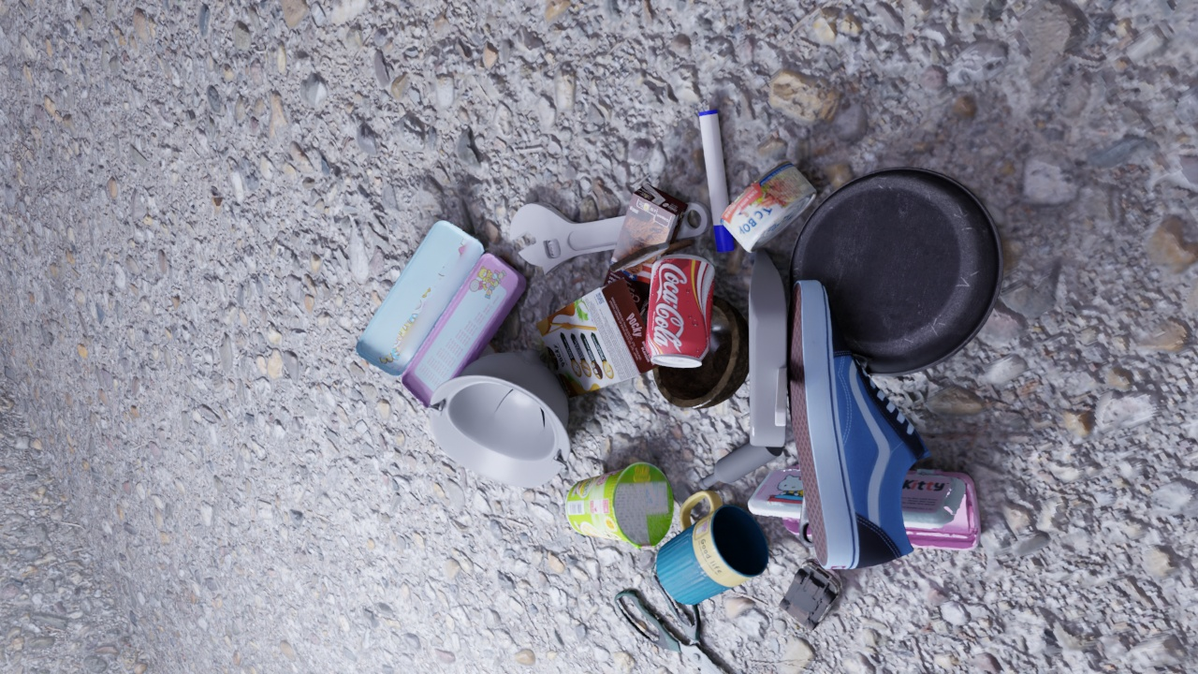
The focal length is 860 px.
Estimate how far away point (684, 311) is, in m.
0.832
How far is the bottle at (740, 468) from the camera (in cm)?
94.7
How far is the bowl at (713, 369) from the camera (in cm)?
90.4
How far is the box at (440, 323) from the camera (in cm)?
110.1
